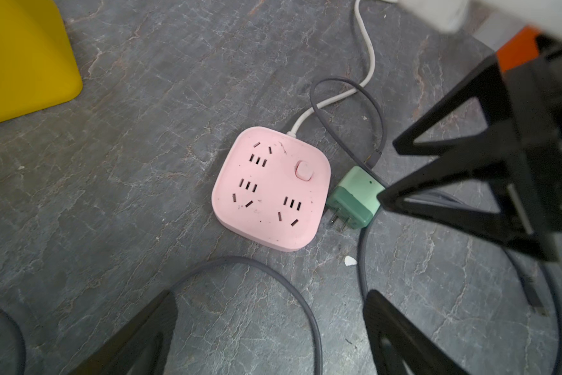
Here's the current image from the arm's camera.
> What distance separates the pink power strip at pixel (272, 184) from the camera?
Around 8 in
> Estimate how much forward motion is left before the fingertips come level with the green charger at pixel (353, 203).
Around 4 in
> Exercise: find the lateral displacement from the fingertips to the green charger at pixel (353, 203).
3 in to the right
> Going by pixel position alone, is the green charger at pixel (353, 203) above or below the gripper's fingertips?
Above
